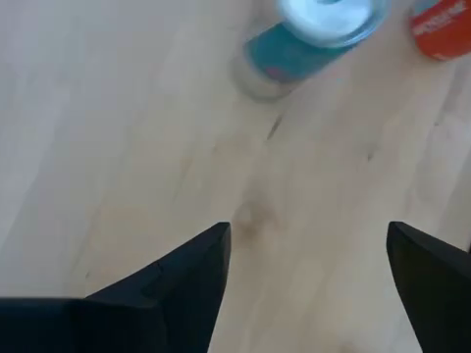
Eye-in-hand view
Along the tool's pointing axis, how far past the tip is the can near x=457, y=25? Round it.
The can near x=457, y=25: 16 cm.
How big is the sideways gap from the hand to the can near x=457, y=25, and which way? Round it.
For the can near x=457, y=25: 12 cm to the right.
